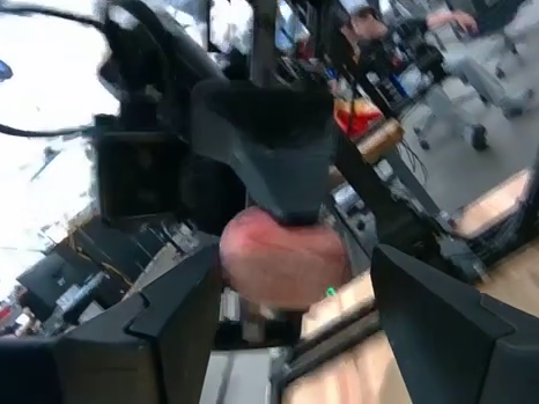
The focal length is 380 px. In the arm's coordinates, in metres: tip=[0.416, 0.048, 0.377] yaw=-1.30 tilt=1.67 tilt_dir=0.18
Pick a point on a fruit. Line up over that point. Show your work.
Fruit: at (279, 259)
Going straight down, the gripper lands at: (304, 264)
Error right in the picture ≈ -0.004 m
Error up in the picture ≈ -0.001 m
Picture right, in the arm's axes = (cos(yaw), sin(yaw)) = (cos(-1.30), sin(-1.30)) = (0.267, -0.964)
Picture up, in the arm's axes = (-sin(yaw), cos(yaw)) = (0.964, 0.267)
Move = error right × picture right + error up × picture up = -0.004 × (0.267, -0.964) + (-0.001) × (0.964, 0.267) = (-0.002, 0.004) m
New position = tip + move = (0.416, 0.048) + (-0.002, 0.004) = (0.414, 0.052) m
Length of the move = √((-0.002)² + 0.004²) = 0.004 m
Already lined up (within 0.02 m)? 0.004 < 0.02, so yes
